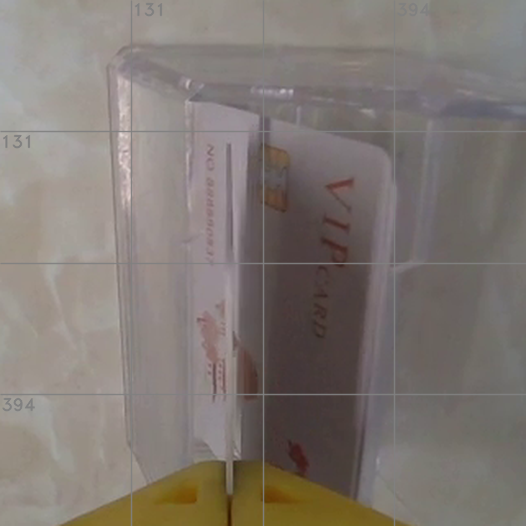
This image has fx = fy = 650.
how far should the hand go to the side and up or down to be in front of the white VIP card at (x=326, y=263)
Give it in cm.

1.6 cm right, 2.4 cm up.

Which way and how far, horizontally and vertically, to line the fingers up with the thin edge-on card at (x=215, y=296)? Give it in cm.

0.3 cm left, 0.6 cm up.

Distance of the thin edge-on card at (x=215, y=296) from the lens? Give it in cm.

13.4 cm.

